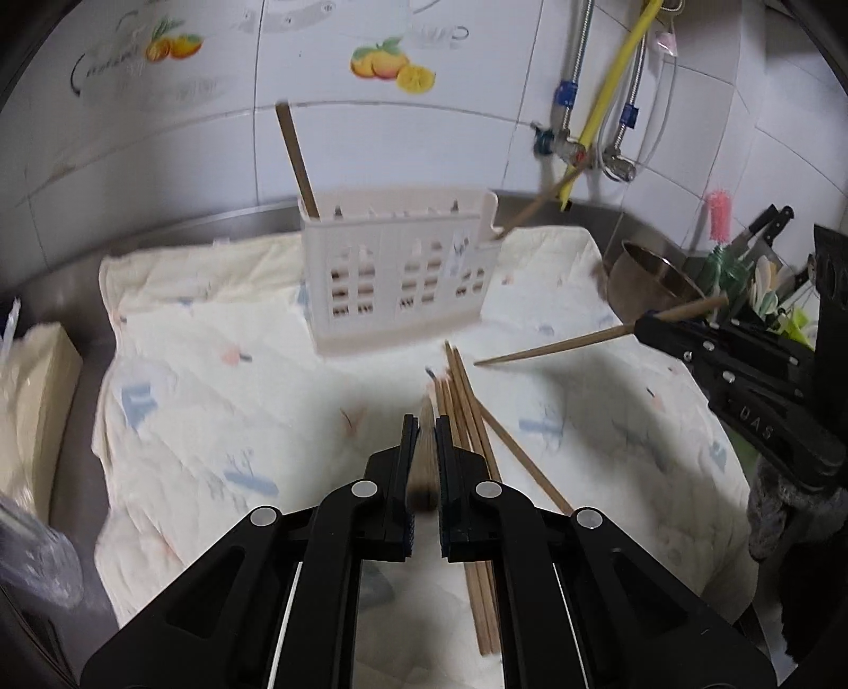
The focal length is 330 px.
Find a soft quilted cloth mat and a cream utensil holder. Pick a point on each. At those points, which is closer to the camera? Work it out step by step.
Soft quilted cloth mat: pixel (212, 402), depth ≈ 24.5 cm
Cream utensil holder: pixel (399, 279), depth ≈ 27.7 cm
Depths: 24.5 < 27.7
Closer: soft quilted cloth mat
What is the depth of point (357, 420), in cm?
26.6
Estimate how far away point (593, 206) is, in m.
0.494
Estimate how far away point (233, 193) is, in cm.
28.8
